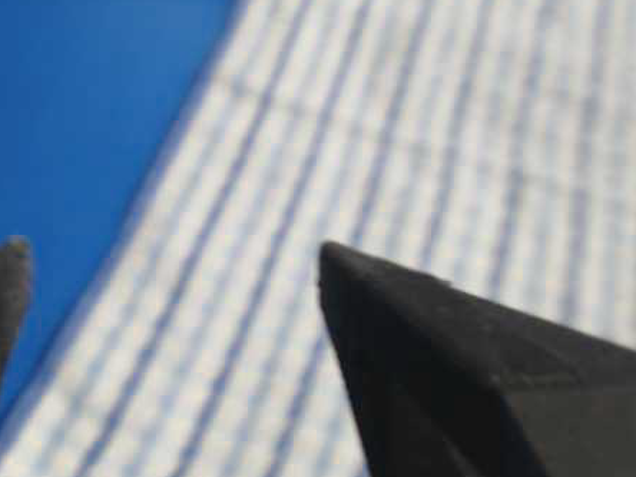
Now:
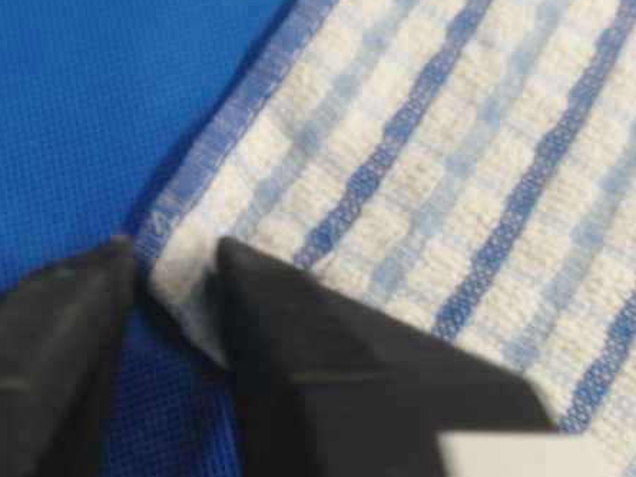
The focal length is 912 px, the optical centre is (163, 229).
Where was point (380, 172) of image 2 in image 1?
[120, 413]
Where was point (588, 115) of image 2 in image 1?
[235, 362]
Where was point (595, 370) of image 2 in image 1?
out of view
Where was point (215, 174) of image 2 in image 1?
[25, 428]
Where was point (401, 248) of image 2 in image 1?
[136, 454]
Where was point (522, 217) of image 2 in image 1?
[203, 426]
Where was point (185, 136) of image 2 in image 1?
[6, 409]
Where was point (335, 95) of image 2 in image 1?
[91, 372]
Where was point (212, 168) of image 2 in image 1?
[23, 425]
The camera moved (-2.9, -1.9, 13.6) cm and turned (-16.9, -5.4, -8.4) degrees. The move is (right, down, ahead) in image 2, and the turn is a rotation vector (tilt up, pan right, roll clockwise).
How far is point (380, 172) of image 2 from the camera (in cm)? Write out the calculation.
Same point in image 1: (120, 413)
Lens distortion: small
With the camera's turn undone = (120, 413) rotated by (16.9, 5.4, 8.4) degrees = (200, 140)
Disparity in x = 200 - 380 = -180 px
Pixels from centre = 200 - 163 = 37 px
Depth = (focal length * move right - pixels from centre * move ahead) / disparity = (912 * (-2.9) - 37 * 13.6) / (-180) = (-2644.8 - 503.2) / (-180) = -3148 / (-180) = 17.5 cm
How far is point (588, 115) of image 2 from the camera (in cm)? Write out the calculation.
Same point in image 1: (235, 362)
Lens distortion: small
With the camera's turn undone = (235, 362) rotated by (16.9, 5.4, 8.4) degrees = (322, 107)
Disparity in x = 322 - 588 = -266 px
Pixels from centre = 322 - 163 = 159 px
Depth = (focal length * move right - pixels from centre * move ahead) / disparity = (912 * (-2.9) - 159 * 13.6) / (-266) = (-2644.8 - 2162.4) / (-266) = -4807.2 / (-266) = 18.1 cm
